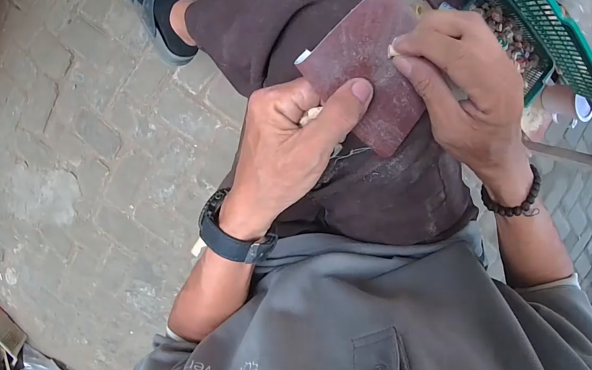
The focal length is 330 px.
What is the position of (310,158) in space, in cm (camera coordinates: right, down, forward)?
(0.9, -1.7, 20.7)

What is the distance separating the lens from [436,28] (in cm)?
17.8

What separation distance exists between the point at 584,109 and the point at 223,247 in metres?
0.889

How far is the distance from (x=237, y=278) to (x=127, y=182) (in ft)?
2.412

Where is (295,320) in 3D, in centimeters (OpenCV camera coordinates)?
(-0.1, 11.2, 25.5)

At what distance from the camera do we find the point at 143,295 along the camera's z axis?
966mm

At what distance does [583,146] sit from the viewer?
986mm

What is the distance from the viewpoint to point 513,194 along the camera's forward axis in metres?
0.227

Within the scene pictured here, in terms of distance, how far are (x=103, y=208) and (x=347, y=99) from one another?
93.5 centimetres

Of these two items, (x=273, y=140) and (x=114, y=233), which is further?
(x=114, y=233)

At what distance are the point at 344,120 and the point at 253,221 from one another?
3.91 inches

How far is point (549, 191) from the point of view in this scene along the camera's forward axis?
101.0 centimetres

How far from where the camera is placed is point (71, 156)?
2.746 feet

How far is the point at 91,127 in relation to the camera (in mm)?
824

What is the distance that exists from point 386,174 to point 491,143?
10.3 centimetres

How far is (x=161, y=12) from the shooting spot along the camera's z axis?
1.670ft

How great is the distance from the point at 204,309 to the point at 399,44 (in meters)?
0.275

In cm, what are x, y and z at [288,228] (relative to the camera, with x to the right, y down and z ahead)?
(-0.9, 4.8, 36.5)

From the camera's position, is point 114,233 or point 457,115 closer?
point 457,115

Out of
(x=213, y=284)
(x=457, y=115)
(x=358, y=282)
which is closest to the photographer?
(x=457, y=115)

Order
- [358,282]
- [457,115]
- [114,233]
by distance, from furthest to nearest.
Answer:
[114,233] → [358,282] → [457,115]

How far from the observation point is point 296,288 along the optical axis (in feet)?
0.933

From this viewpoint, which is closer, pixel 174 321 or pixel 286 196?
pixel 286 196
